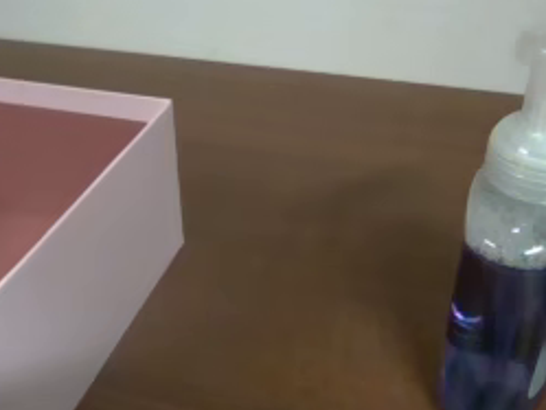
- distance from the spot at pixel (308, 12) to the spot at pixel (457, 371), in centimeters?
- approximately 39.4 cm
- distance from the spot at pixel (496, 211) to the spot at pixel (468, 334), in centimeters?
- approximately 5.6 cm
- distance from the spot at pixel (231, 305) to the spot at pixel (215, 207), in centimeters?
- approximately 9.4 cm
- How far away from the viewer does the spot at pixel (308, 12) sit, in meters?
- approximately 0.610 m
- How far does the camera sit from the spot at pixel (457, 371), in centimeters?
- approximately 29.8 cm
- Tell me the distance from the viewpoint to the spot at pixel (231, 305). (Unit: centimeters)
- approximately 37.7 cm
